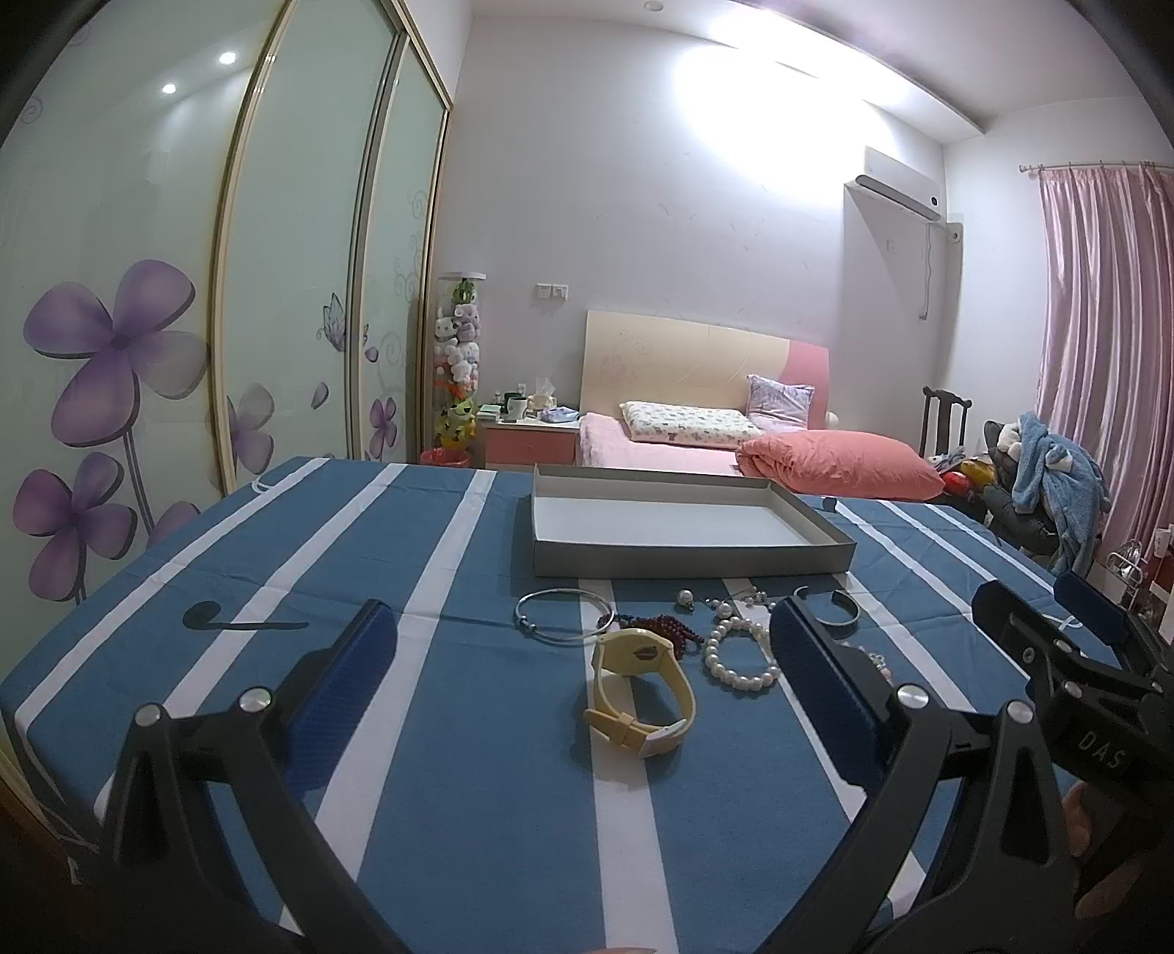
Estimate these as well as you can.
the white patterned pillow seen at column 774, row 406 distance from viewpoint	2.342 m
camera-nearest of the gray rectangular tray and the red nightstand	the gray rectangular tray
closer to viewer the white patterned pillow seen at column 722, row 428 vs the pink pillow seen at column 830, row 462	the pink pillow
